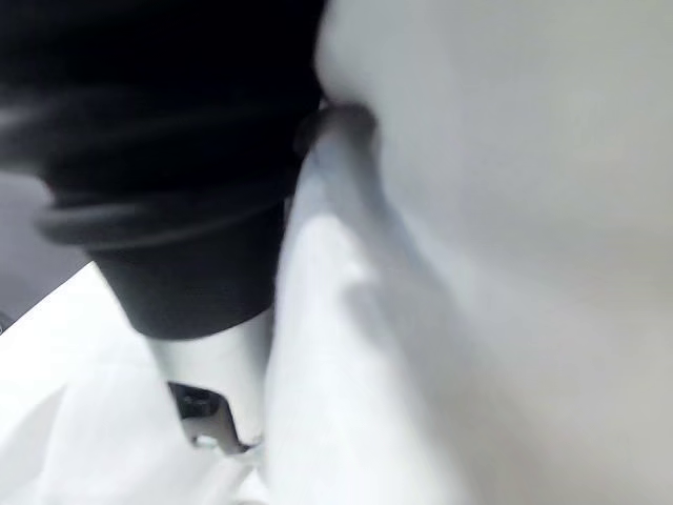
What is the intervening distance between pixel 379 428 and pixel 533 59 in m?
0.058

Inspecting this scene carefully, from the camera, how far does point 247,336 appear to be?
8.9cm

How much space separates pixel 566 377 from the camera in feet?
0.136

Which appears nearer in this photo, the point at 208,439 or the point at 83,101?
the point at 83,101

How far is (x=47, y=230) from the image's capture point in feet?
0.225

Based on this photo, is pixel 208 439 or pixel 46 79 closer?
pixel 46 79

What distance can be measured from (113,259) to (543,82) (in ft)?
0.298

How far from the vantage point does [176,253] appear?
72mm

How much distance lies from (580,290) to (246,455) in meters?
0.111

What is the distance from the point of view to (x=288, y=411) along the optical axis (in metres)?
0.051

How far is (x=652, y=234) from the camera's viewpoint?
0.121ft

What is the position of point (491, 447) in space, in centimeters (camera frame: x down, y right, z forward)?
(2.2, 2.0, 3.8)

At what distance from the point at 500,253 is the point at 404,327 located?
18mm

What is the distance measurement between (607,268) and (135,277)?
0.092 meters

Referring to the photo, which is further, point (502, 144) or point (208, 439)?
point (208, 439)

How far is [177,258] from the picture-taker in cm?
7.3

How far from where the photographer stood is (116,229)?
0.070 m

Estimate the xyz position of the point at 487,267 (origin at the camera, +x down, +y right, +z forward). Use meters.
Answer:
(0.000, 0.024, 0.048)

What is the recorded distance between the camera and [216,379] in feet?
0.317

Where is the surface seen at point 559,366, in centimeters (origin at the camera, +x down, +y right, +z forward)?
(1.4, 3.1, 4.2)
